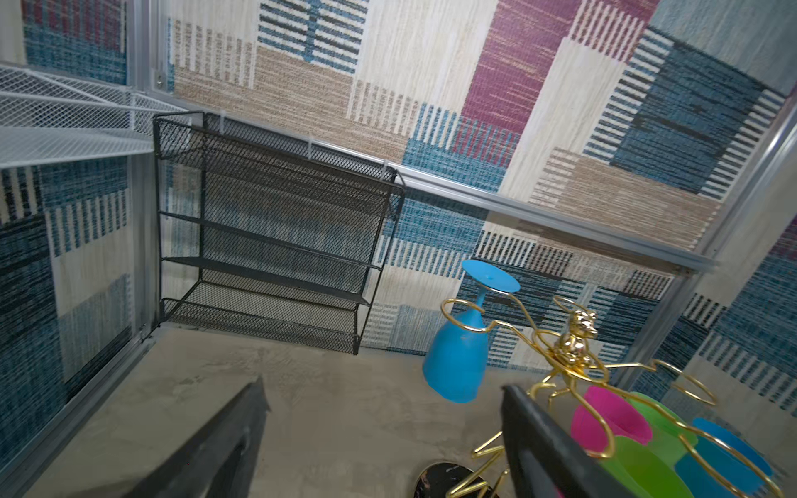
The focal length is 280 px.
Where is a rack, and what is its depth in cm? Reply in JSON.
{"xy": [278, 213], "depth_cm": 54.8}
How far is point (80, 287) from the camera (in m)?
0.410
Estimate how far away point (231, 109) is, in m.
0.475
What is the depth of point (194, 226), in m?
0.516
